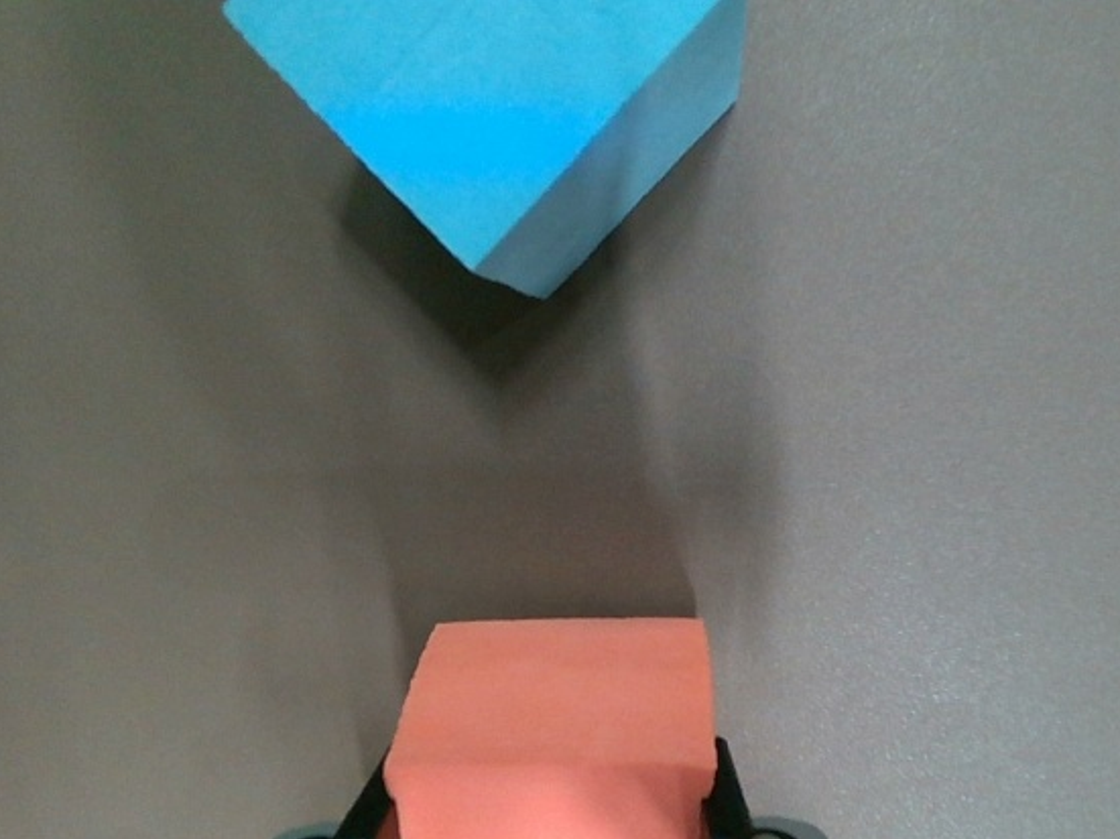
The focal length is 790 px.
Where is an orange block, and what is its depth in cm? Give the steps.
Pixel: (549, 768)
Endpoints: (393, 796), (706, 796)
Size in pixels = 706 - 393 = 313 px
Physical size ~ 5.2 cm
Depth = focal length * physical size / size in pixels = 790 * 5.2 / 313 = 13.1 cm
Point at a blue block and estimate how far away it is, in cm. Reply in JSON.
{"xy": [517, 118], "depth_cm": 12.0}
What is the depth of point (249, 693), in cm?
20.7
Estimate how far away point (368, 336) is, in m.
0.189
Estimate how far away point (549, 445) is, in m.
0.187
